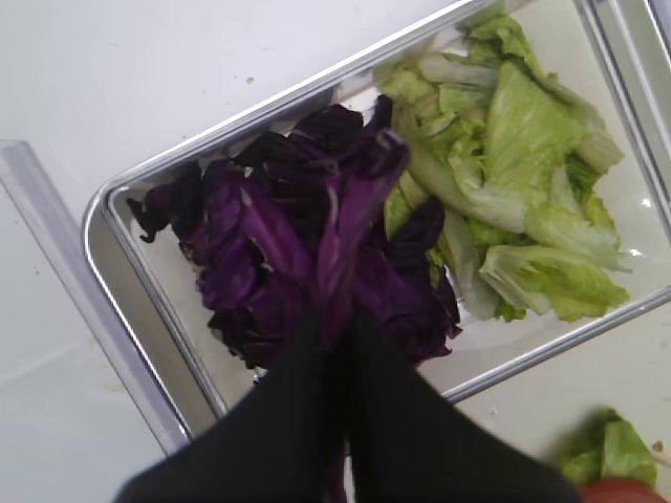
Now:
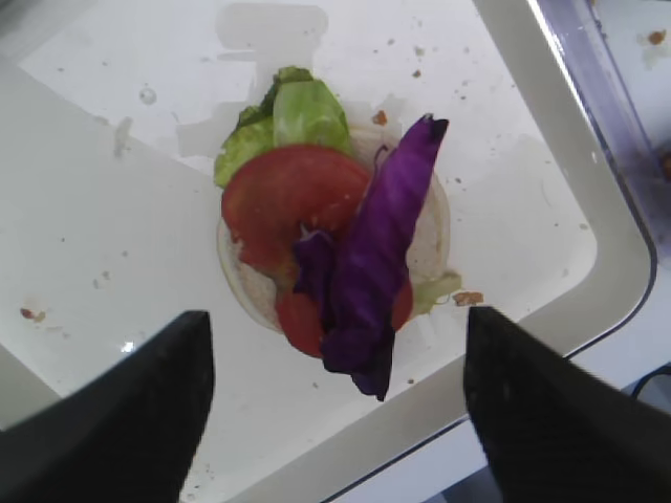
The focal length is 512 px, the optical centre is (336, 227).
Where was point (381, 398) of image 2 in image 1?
out of view
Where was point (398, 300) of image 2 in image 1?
out of view
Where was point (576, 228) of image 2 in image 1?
out of view
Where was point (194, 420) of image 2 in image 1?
on the gripper
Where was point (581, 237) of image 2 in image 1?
out of view
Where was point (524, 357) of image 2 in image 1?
on the gripper
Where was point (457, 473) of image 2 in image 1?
out of view
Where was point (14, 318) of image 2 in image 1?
out of view
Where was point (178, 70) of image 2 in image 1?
[522, 398]
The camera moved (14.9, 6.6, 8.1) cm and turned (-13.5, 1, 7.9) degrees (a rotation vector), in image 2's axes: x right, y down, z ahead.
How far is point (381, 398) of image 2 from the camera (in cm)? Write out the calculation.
Match in image 1: out of view, so can't triangulate
Depth by eye ≈ 20.8 cm
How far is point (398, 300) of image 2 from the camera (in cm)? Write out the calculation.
Match in image 1: out of view, so can't triangulate
Depth by eye ≈ 18.9 cm
